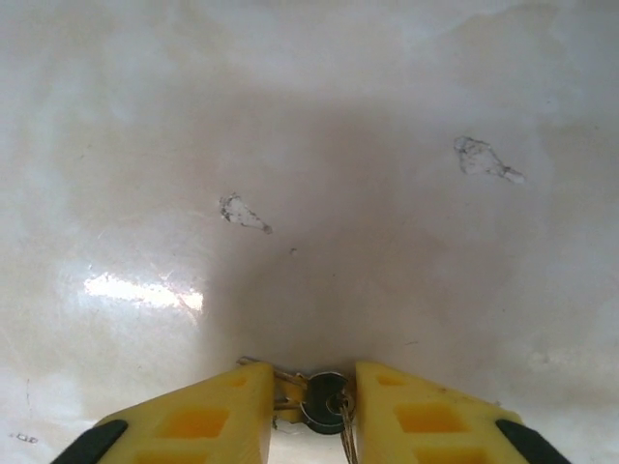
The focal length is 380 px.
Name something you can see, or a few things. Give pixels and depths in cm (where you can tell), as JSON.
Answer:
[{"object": "key", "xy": [323, 398], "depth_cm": 9.2}, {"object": "thin wire ring", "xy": [348, 434]}]

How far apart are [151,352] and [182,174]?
0.045 metres

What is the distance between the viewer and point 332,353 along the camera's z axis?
0.300 feet

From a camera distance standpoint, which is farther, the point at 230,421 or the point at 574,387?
the point at 574,387

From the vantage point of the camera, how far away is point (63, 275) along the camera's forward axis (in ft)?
0.289

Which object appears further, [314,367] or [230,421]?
[314,367]

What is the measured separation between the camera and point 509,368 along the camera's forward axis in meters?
0.091

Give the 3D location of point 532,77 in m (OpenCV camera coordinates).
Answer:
(0.044, -0.032, 0.075)

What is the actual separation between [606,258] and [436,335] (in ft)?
0.135

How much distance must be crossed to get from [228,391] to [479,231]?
0.062 metres

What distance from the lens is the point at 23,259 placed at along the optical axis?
8.7cm

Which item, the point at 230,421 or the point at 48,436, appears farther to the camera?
the point at 48,436

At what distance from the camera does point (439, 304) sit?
8.8cm

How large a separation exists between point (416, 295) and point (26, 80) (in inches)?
3.74

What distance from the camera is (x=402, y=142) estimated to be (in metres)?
0.079

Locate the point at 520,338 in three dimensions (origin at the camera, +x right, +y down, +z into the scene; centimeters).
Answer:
(5.0, 2.4, 8.9)

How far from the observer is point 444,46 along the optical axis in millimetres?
74

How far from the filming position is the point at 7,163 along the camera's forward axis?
8.2cm
